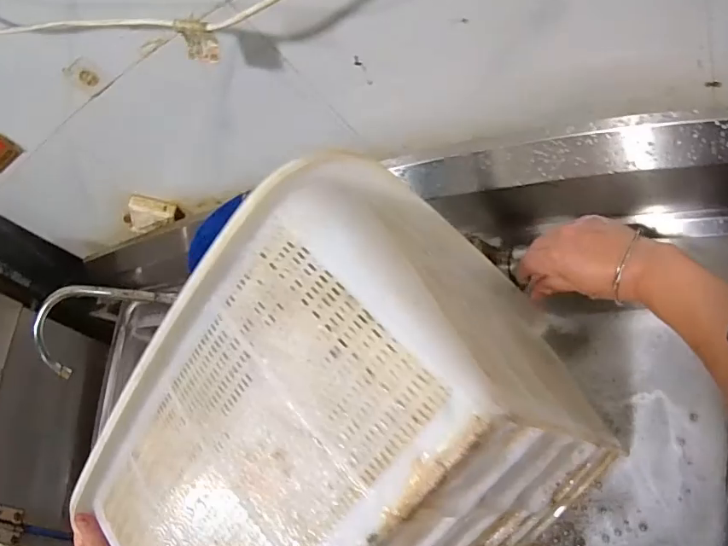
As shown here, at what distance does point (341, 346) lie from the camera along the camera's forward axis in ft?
0.947

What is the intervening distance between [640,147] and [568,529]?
17.28 inches

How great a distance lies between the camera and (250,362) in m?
0.320

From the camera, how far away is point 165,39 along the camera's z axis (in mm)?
518

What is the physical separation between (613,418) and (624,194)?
281mm

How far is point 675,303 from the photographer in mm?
326

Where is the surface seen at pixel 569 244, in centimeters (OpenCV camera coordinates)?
(17.1, -2.7, 41.7)

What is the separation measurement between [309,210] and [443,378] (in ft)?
0.459

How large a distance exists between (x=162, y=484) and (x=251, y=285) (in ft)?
0.527

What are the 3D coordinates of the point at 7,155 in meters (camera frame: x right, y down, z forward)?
(-0.633, -0.222, 0.755)

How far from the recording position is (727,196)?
0.566 meters

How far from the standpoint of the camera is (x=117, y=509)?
369 millimetres

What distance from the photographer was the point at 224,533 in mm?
303

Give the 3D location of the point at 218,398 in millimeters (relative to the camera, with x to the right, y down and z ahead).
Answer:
(-97, 79, 329)

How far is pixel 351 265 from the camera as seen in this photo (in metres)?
0.302

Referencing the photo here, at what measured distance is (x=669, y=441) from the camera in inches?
20.24
